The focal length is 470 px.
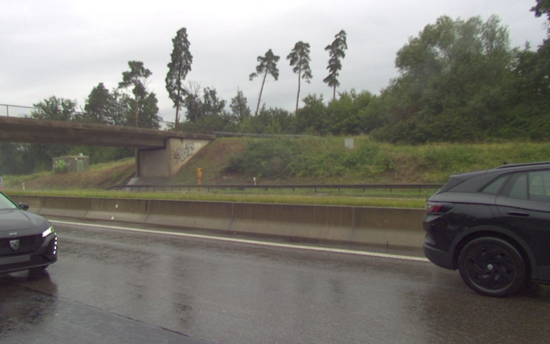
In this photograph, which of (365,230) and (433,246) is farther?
(365,230)

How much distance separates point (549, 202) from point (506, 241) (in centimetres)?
63

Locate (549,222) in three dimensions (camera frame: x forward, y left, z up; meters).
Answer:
(5.64, -3.07, -0.55)

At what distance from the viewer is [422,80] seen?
4950cm

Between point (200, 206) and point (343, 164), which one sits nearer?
point (200, 206)

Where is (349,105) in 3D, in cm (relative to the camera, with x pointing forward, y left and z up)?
(7379, -1124, 988)

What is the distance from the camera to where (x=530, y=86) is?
4558 centimetres

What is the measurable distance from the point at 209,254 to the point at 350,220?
14.6ft

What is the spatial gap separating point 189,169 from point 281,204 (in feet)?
131

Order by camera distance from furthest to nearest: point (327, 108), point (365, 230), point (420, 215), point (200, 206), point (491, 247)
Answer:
point (327, 108)
point (200, 206)
point (365, 230)
point (420, 215)
point (491, 247)

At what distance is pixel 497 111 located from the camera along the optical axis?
45.3 m

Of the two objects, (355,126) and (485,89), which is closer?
(485,89)

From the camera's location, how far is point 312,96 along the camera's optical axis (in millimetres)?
75887

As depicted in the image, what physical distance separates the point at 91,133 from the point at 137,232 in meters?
33.7

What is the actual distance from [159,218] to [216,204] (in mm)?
2324

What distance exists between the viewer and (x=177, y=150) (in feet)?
168

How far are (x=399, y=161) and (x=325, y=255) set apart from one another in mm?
30051

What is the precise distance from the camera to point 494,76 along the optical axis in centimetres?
4773

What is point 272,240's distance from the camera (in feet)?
37.3

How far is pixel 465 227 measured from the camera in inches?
241

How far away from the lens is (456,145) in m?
36.5

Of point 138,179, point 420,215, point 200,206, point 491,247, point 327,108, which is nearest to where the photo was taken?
point 491,247

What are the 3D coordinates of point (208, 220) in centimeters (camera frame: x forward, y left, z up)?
(1300, 187, -132)
